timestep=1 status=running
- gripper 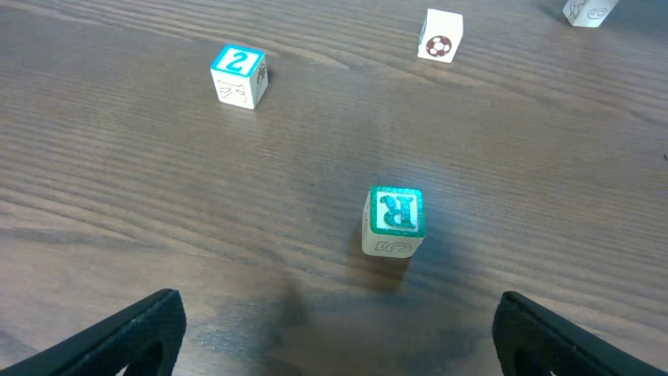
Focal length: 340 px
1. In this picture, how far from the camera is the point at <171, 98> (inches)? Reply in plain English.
Along the camera's viewing axis, the point at <171, 98> is 10.1 inches out.
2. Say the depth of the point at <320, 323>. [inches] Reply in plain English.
From the viewpoint of this photo, the point at <320, 323> is 7.1 inches away.
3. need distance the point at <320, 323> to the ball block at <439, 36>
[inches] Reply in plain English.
A string stretched from the point at <320, 323> to the ball block at <439, 36> would measure 9.5 inches.
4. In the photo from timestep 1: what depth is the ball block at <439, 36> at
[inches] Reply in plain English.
The distance from the camera to the ball block at <439, 36> is 11.1 inches.
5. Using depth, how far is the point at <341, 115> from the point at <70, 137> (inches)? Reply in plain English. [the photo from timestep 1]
Straight-line distance, the point at <341, 115> to the point at <70, 137>: 7.5 inches.
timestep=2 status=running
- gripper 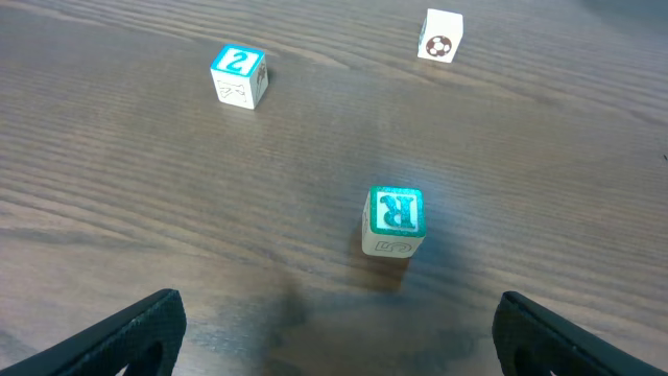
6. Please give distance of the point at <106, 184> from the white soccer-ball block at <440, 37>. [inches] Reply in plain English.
The distance separating the point at <106, 184> and the white soccer-ball block at <440, 37> is roughly 10.8 inches.
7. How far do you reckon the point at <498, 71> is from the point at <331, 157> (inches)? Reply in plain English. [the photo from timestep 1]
Between the point at <498, 71> and the point at <331, 157>, the distance is 7.1 inches.
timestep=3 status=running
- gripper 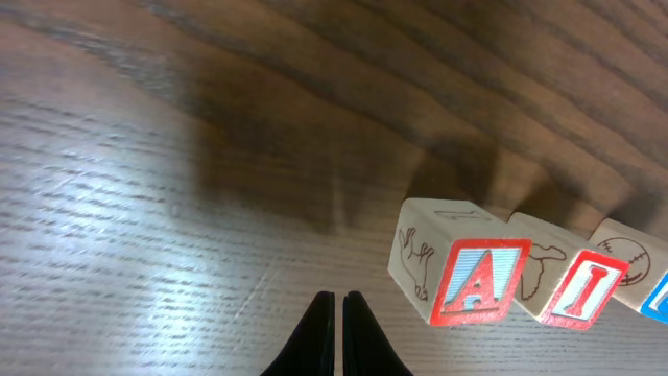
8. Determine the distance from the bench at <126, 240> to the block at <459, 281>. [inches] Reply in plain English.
The distance separating the bench at <126, 240> and the block at <459, 281> is roughly 3.8 inches.
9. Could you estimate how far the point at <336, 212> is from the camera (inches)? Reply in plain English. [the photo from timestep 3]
The distance from the camera to the point at <336, 212> is 4.5 inches.
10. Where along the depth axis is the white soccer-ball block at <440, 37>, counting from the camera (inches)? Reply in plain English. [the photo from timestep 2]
Measured from the camera, the white soccer-ball block at <440, 37> is 11.1 inches away.
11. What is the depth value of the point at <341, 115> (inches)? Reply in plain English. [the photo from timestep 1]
Relative to the camera, the point at <341, 115> sits at a depth of 10.2 inches.
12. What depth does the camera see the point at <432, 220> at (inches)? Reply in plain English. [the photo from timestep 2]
Measured from the camera, the point at <432, 220> is 8.6 inches away.
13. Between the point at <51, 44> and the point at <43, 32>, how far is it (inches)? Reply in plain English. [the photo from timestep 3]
The vector from the point at <43, 32> to the point at <51, 44> has a length of 0.1 inches.
